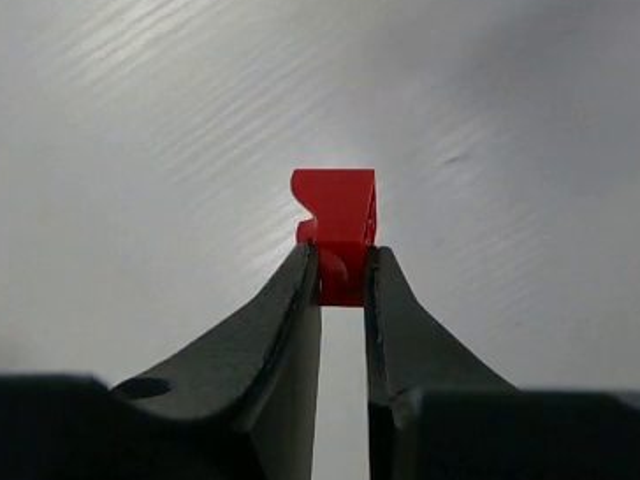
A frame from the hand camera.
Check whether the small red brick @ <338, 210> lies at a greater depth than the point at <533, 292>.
No.
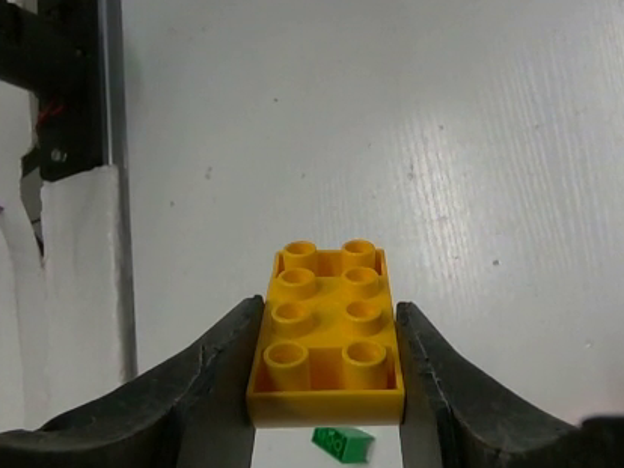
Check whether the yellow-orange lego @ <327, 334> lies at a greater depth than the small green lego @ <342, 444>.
No.
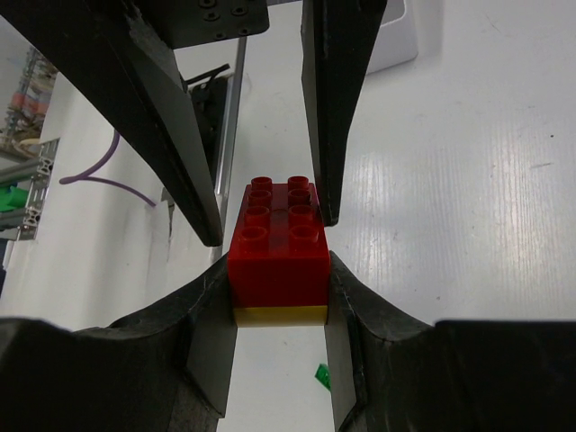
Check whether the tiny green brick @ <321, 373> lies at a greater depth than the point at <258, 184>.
Yes.
